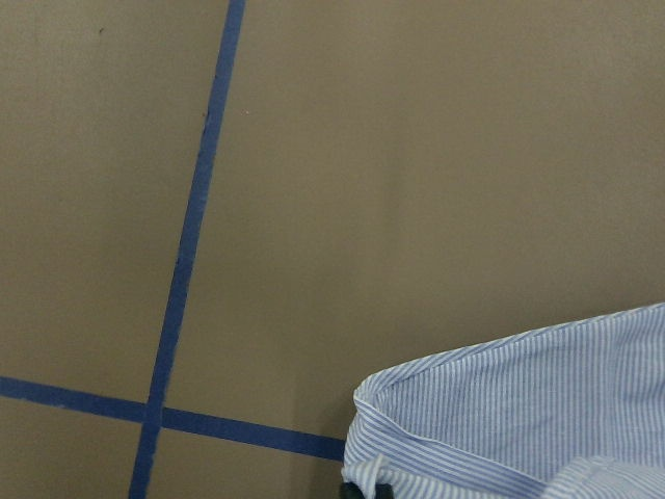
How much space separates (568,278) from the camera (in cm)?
24.0

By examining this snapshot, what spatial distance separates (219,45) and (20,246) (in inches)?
6.35

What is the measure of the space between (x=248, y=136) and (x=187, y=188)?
45 mm

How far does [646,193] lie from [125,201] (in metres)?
0.276

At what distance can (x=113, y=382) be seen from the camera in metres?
0.252

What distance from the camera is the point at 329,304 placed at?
249mm

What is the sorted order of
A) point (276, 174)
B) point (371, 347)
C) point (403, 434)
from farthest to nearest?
point (276, 174)
point (371, 347)
point (403, 434)

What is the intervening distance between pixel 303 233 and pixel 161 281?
0.081 metres

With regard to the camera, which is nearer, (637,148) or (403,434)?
(403,434)

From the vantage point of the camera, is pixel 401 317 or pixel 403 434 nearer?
pixel 403 434

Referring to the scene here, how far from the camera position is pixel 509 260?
0.244m

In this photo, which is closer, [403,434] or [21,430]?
[403,434]

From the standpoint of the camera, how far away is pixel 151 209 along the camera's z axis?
26.8 cm

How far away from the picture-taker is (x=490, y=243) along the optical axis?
9.72 inches

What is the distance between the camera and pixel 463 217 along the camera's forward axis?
25.1cm

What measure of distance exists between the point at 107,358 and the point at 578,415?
0.236 metres

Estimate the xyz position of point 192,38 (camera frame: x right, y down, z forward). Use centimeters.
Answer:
(-8.3, -12.6, 28.5)

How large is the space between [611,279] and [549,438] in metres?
0.083

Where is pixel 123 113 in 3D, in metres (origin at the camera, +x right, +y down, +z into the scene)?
(-0.122, -0.080, 0.280)

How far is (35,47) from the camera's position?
0.294 metres

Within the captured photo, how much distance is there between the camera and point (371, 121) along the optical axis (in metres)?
0.265

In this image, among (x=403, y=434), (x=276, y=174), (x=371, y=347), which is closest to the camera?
(x=403, y=434)

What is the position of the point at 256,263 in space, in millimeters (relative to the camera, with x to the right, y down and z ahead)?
(-41, 6, 256)
